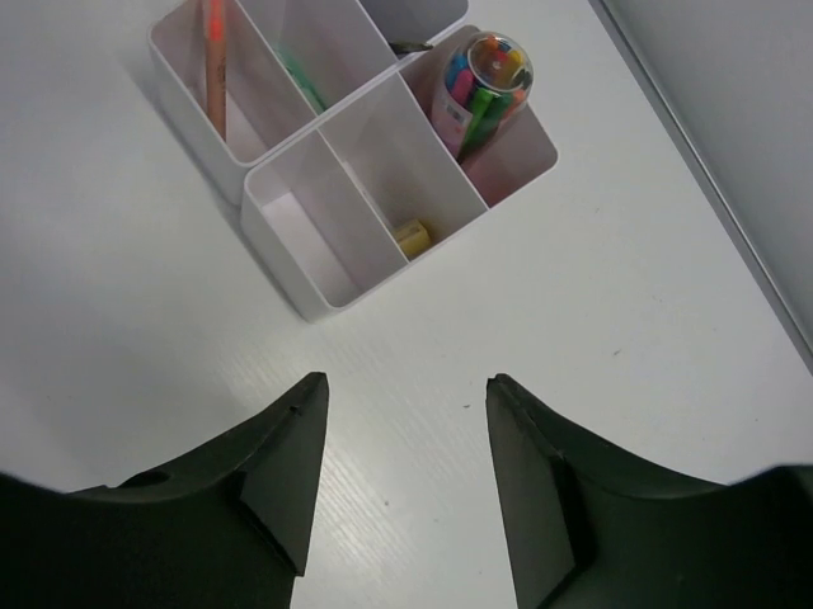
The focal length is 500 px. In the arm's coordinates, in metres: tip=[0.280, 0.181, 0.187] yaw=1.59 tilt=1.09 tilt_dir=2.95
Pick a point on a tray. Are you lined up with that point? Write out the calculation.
Tray: at (273, 251)
Spot straight below the gripper: (297, 397)
Gap right in the image ≈ -0.024 m
Gap up in the image ≈ 0.088 m
Image right, in the arm's axes = (cos(yaw), sin(yaw)) = (cos(1.59), sin(1.59)) = (-0.019, 1.000)
Image up, in the arm's axes = (-sin(yaw), cos(yaw)) = (-1.000, -0.019)
Move = gap right × image right + gap up × image up = -0.024 × (-0.019, 1.000) + 0.088 × (-1.000, -0.019) = (-0.088, -0.026) m
New position = tip + move = (0.280, 0.181) + (-0.088, -0.026) = (0.192, 0.155) m
Length of the move = √((-0.088)² + (-0.026)²) = 0.092 m
Lined up (within 0.02 m)? 0.092 ≥ 0.02, so no
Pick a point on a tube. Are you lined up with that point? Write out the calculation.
Tube: at (485, 79)
Spot straight below the gripper: (297, 397)
Gap right in the image ≈ 0.062 m
Gap up in the image ≈ 0.152 m
Image right, in the arm's axes = (cos(yaw), sin(yaw)) = (cos(1.59), sin(1.59)) = (-0.019, 1.000)
Image up, in the arm's axes = (-sin(yaw), cos(yaw)) = (-1.000, -0.019)
Move = gap right × image right + gap up × image up = 0.062 × (-0.019, 1.000) + 0.152 × (-1.000, -0.019) = (-0.153, 0.059) m
New position = tip + move = (0.280, 0.181) + (-0.153, 0.059) = (0.127, 0.240) m
Length of the move = √((-0.153)² + 0.059²) = 0.164 m
Lined up (within 0.02 m)? 0.164 ≥ 0.02, so no
